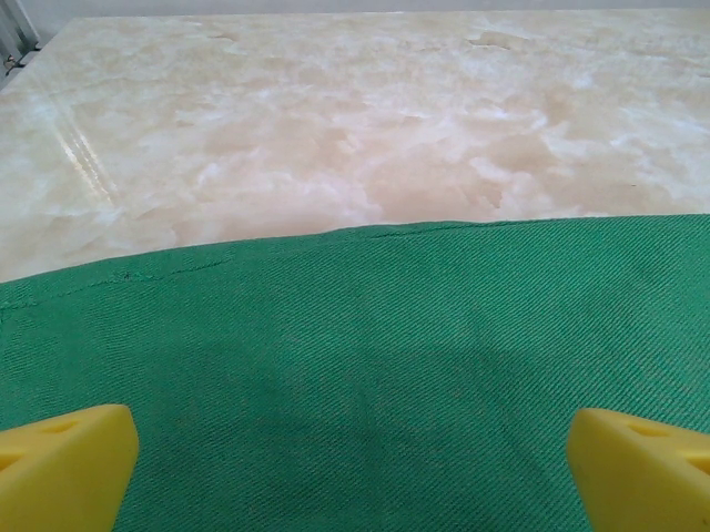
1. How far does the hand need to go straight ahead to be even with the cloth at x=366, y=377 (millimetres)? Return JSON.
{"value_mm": 56}
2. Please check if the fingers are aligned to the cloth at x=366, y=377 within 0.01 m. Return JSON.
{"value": false}
